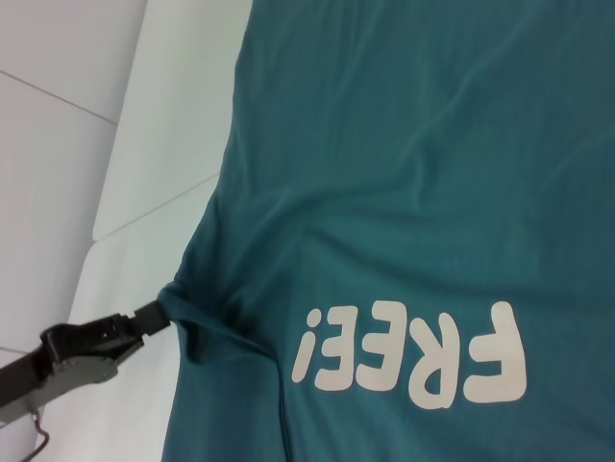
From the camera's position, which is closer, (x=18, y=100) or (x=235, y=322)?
(x=235, y=322)

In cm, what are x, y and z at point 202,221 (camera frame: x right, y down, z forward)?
(-10.6, -1.2, 55.8)

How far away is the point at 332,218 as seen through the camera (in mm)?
419

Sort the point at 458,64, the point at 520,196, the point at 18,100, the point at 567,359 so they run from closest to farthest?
1. the point at 567,359
2. the point at 520,196
3. the point at 458,64
4. the point at 18,100

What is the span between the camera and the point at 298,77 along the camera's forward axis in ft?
1.699

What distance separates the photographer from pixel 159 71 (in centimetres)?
85.7

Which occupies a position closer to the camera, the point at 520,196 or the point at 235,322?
the point at 520,196

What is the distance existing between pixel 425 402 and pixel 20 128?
767 mm

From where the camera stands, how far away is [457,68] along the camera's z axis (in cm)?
36.7

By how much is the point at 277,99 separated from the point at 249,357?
23.6 cm

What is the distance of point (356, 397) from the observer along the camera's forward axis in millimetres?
348

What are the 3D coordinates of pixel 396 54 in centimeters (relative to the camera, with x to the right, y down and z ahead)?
(6.0, -12.9, 42.1)

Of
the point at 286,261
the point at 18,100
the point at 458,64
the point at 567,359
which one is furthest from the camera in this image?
the point at 18,100

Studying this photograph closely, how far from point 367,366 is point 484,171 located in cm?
13.2

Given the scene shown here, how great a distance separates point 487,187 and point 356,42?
201 millimetres

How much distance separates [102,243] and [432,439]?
63.4 cm

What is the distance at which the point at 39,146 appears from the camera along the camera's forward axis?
34.18 inches

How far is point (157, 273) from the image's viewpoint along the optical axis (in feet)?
2.085

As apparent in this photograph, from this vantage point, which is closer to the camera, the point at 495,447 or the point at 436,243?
the point at 495,447

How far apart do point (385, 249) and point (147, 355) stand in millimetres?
329

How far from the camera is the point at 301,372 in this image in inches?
15.50

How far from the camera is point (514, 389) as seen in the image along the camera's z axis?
0.892ft

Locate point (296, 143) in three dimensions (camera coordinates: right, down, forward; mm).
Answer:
(-14, -75, 486)
